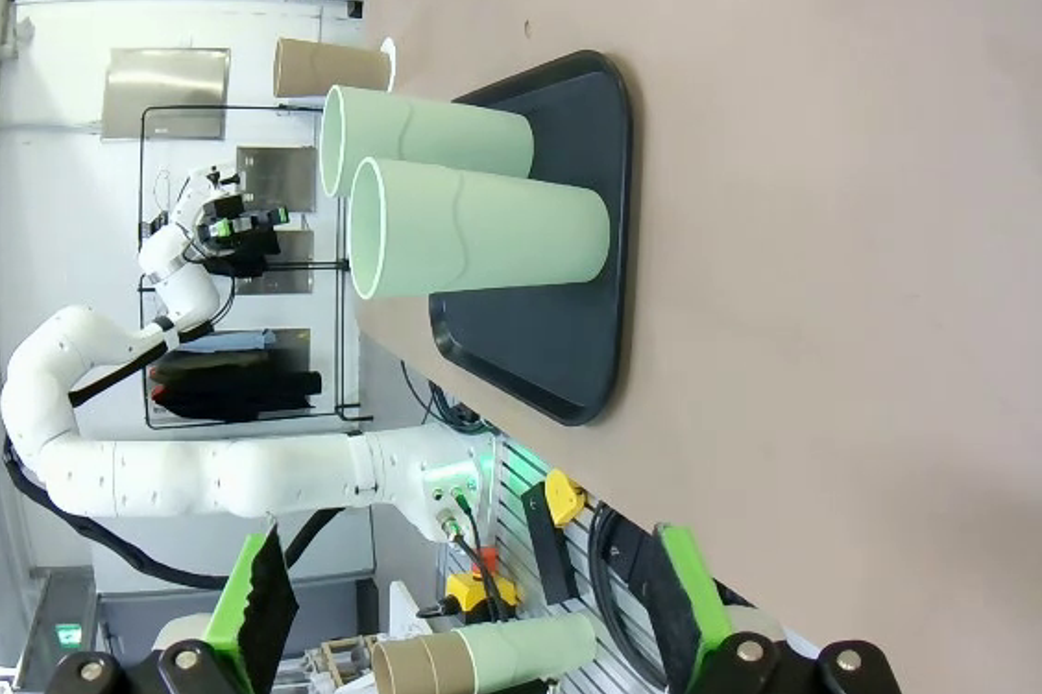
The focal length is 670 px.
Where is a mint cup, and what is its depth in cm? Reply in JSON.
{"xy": [366, 124], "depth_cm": 45.2}
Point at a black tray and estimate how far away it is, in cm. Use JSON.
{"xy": [544, 342], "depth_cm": 52.1}
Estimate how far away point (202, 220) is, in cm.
104.8
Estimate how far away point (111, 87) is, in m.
3.532
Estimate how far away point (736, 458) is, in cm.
33.7
